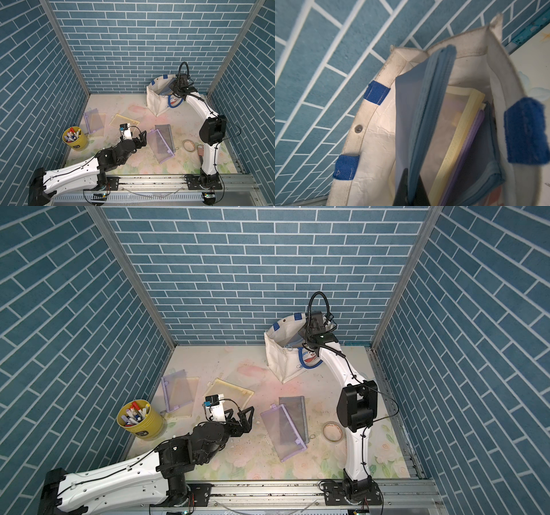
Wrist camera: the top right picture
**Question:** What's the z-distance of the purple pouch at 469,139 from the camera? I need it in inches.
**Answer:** It's 6.2 in away.

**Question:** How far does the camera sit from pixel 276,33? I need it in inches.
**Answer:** The depth is 5.4 in.

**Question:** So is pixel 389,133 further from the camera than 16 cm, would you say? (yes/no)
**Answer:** Yes.

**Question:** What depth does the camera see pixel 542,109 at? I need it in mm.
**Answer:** Roughly 73 mm.

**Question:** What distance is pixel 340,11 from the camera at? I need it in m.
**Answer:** Maybe 0.150 m.

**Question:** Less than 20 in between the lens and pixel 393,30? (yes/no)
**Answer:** Yes.

